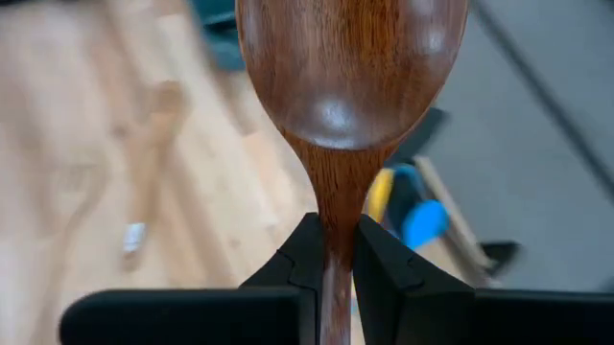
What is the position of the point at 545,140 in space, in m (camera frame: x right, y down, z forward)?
(1.226, -0.174, 1.591)

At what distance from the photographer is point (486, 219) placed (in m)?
1.431

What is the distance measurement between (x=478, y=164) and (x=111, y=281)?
1.554 meters

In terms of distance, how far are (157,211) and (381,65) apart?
1.512 feet

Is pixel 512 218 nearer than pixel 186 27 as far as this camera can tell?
No

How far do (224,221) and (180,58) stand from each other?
295 millimetres

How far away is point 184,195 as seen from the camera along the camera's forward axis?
1.553ft

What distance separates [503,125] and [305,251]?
1838 mm

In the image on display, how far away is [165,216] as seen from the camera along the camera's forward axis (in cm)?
46.1

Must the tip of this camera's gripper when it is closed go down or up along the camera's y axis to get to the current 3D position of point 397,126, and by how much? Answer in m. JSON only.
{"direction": "up", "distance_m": 0.031}

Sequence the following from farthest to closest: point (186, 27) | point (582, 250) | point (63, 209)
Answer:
point (582, 250)
point (186, 27)
point (63, 209)

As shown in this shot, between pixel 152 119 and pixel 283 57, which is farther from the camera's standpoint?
pixel 152 119

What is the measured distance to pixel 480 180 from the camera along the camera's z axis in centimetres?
148.5

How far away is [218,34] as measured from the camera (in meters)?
0.546

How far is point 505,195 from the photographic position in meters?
1.478

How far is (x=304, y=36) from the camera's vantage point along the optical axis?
77 millimetres

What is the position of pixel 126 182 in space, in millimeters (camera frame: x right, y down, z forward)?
(-273, 13, 467)

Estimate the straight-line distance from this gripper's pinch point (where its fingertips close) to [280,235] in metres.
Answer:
0.376

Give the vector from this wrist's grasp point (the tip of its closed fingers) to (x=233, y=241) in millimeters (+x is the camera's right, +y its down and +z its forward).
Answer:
(-120, 82, 353)

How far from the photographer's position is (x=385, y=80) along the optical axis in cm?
7.8

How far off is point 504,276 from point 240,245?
1.334 feet

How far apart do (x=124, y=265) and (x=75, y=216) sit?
0.103 meters

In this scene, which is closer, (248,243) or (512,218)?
(248,243)

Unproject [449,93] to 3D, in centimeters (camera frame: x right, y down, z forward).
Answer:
(73.6, -41.8, 160.8)

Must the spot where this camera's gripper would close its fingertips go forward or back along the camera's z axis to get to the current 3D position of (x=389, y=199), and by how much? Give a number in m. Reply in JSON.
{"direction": "forward", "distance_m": 0.287}

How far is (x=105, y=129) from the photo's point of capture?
0.486 metres

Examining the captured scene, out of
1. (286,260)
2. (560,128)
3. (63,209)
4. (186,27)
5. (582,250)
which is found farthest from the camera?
(560,128)
